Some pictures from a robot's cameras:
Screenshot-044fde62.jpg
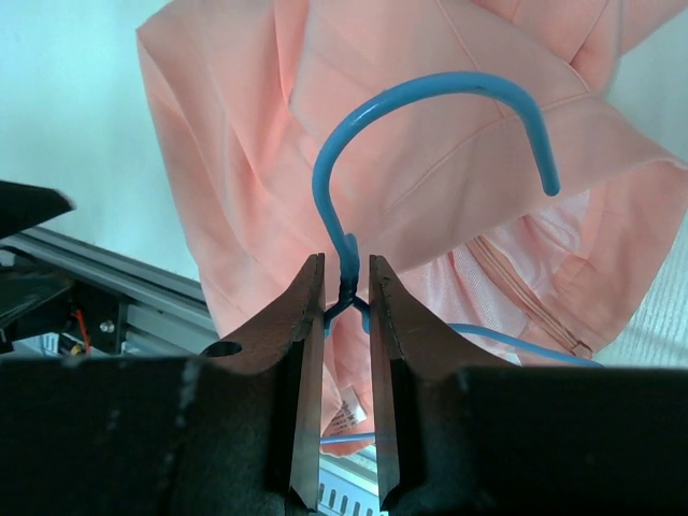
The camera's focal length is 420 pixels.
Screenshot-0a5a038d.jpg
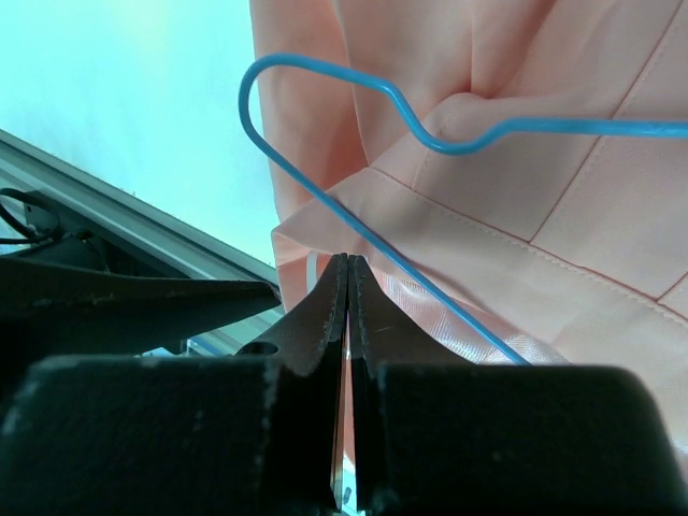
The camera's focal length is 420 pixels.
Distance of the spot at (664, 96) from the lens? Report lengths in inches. 4.0 inches from the camera.
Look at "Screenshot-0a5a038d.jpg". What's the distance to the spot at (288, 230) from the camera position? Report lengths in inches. 5.8 inches or so.
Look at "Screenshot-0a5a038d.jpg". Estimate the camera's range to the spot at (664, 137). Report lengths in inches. Approximately 4.2 inches.
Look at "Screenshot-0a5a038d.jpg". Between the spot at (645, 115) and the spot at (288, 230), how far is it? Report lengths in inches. My estimate is 4.3 inches.
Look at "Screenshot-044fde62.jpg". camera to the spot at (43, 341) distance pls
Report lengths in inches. Maybe 17.5 inches.
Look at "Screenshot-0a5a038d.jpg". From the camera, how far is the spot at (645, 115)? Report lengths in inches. Around 4.2 inches.
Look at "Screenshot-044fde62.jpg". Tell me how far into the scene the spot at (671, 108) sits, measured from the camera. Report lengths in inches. Its depth is about 9.0 inches.
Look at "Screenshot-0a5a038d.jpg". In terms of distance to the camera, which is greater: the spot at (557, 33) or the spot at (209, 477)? I'd go with the spot at (557, 33).
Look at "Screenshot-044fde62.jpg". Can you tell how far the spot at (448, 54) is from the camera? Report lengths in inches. Depth: 9.4 inches.
